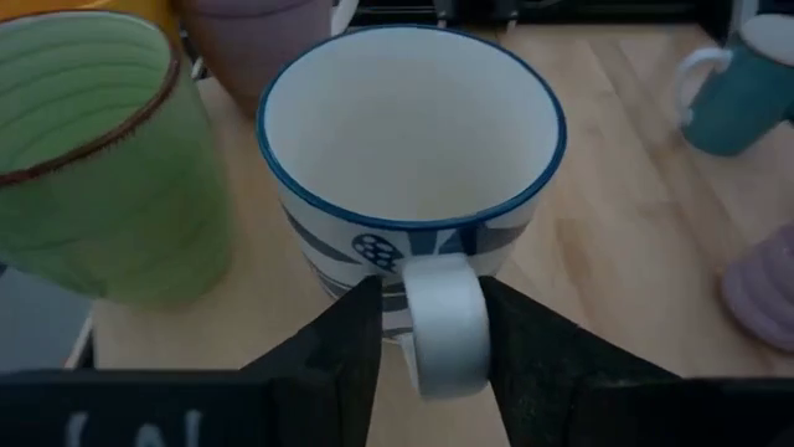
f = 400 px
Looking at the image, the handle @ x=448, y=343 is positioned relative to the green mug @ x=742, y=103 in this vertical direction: down.
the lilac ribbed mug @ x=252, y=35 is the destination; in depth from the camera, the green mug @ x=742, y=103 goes closer
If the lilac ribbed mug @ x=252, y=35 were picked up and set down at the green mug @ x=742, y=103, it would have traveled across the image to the right.
